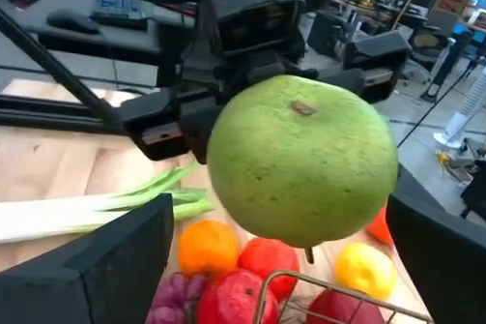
After turning the printed photo 360 degrees, which side of the orange at (207, 247) is the yellow lemon on, right or left? -> right
Would the claim 'the orange at (207, 247) sits to the left of the yellow lemon from the camera's view' be accurate? -> yes
